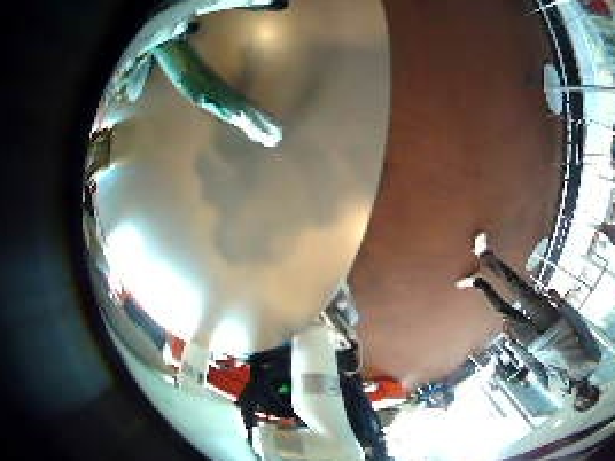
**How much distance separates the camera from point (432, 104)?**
61.9 centimeters

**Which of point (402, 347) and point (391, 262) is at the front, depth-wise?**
point (391, 262)

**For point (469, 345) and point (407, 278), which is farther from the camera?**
point (469, 345)

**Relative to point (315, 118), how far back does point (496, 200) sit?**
62.5 centimeters

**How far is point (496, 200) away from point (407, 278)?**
101.5 centimeters

